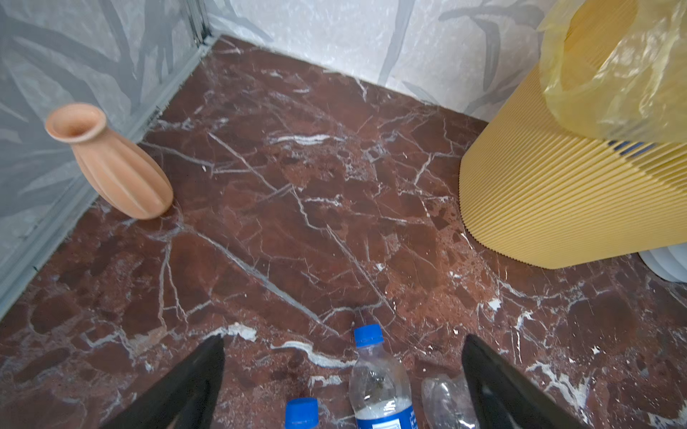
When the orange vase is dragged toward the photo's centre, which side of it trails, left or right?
Left
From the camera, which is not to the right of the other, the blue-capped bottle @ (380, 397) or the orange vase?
The orange vase
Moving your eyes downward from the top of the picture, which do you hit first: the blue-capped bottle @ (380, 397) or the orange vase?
The orange vase
